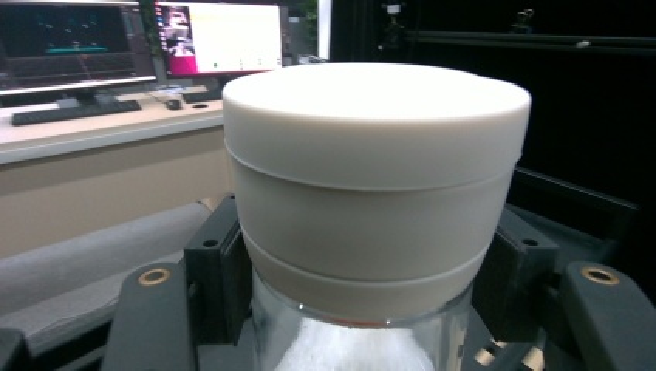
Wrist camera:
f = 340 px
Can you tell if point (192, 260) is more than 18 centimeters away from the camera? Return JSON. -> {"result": false}
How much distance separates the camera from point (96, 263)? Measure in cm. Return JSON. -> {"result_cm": 167.8}
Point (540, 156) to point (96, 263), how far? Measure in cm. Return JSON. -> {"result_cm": 199.0}
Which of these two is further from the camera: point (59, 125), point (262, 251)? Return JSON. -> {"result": "point (59, 125)"}
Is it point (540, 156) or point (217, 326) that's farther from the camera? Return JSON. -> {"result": "point (540, 156)"}
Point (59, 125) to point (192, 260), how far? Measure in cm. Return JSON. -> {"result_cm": 166.8}
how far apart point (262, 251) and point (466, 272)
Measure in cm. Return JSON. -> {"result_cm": 3.8}
